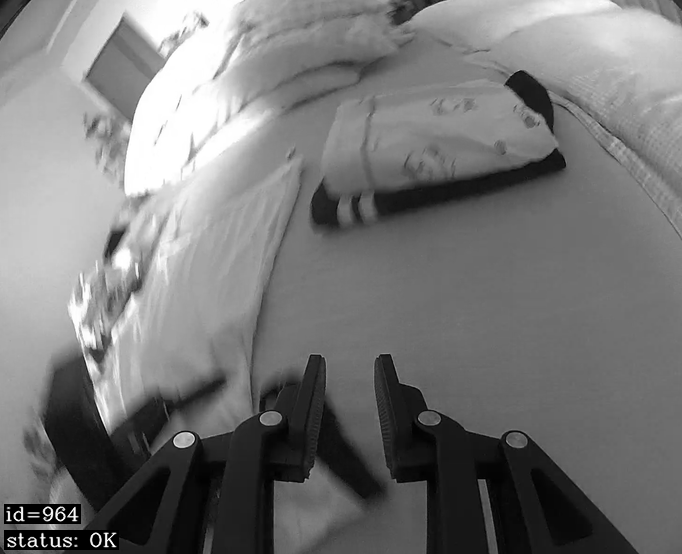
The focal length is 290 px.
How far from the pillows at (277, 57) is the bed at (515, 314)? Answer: ~0.675 m.
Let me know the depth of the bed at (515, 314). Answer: ~0.145 m.
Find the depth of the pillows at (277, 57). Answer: ~0.500 m.
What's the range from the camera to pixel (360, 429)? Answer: ~0.159 m.
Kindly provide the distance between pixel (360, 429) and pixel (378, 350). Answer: ~0.053 m.
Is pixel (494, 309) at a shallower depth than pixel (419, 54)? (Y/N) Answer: Y.
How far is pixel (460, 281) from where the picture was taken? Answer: ~0.176 m.
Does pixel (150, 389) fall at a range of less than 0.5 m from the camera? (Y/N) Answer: Y.
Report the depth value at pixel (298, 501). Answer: ~0.149 m.
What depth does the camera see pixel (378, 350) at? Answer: ~0.182 m.
